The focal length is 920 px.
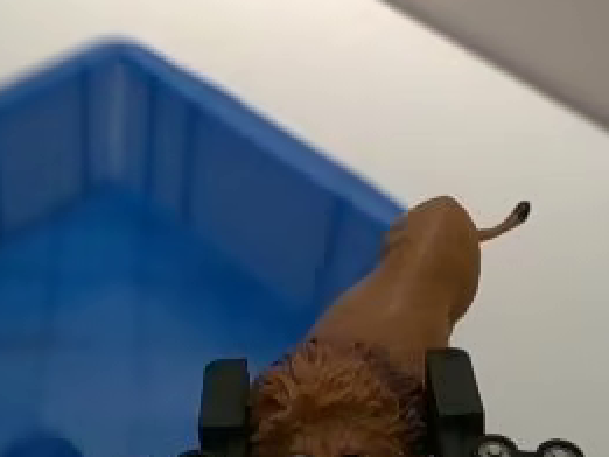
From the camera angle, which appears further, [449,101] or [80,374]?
[449,101]

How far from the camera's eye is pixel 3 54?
18.87 inches

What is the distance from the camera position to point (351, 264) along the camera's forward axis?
0.350m

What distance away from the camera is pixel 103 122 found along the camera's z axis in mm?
390

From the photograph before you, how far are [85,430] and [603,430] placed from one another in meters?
0.198

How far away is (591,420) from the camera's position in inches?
14.56

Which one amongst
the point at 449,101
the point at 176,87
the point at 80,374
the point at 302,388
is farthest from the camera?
the point at 449,101

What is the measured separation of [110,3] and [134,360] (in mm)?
261

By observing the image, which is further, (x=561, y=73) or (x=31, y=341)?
(x=561, y=73)

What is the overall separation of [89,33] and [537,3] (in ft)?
0.841

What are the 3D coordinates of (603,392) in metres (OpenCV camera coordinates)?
(0.122, 0.067, 0.381)

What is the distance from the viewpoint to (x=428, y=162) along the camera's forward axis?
47.3 cm

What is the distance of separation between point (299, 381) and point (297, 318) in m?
0.213

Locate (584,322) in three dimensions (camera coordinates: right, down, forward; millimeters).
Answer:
(123, 41, 408)

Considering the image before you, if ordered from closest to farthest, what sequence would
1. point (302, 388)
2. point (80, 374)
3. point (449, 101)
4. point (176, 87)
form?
point (302, 388) → point (80, 374) → point (176, 87) → point (449, 101)

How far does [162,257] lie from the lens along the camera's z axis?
0.387 meters

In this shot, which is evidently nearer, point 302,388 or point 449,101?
point 302,388

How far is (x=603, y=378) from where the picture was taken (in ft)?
1.267

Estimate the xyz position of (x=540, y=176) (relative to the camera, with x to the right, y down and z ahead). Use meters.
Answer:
(0.123, -0.028, 0.479)

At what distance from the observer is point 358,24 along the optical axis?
0.555m

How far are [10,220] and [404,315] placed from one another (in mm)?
237

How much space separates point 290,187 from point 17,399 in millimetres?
124

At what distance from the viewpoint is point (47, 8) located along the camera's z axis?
51.5 centimetres
